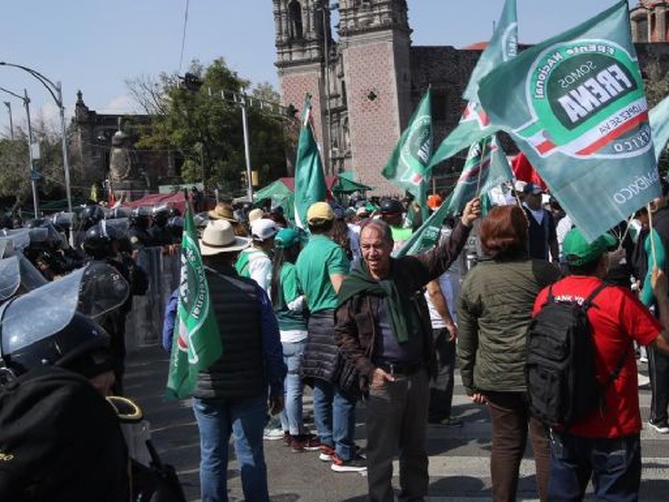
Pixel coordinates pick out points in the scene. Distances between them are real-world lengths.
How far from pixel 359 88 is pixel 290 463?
46.4 meters

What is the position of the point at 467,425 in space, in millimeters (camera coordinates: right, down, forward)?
(1163, 1528, 7338)

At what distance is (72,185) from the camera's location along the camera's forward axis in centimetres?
6143

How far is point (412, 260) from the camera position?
16.6 ft

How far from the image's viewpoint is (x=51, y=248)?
949 centimetres

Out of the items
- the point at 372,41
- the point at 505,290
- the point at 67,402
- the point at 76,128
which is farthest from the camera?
the point at 76,128

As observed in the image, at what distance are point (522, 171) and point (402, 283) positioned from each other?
4890mm

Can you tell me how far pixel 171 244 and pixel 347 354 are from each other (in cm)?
846

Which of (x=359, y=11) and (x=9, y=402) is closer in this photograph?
(x=9, y=402)

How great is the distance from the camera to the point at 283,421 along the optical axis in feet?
23.5

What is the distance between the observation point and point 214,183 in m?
53.4

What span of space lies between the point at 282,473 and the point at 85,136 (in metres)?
66.0

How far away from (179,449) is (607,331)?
14.4ft

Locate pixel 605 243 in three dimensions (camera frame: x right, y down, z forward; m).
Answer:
(1.36, -0.04, 4.17)

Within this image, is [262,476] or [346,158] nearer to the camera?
[262,476]

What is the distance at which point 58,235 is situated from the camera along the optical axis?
34.3 ft

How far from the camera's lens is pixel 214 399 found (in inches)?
193

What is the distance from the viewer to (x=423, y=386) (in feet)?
16.3

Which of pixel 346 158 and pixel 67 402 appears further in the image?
pixel 346 158

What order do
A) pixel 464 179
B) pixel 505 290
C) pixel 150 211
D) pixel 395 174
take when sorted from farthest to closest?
pixel 150 211
pixel 395 174
pixel 464 179
pixel 505 290

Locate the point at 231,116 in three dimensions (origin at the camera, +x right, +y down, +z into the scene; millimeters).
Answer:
(-6629, -8655, 54615)

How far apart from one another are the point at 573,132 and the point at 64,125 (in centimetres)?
3285

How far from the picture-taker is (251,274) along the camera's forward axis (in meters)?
7.02
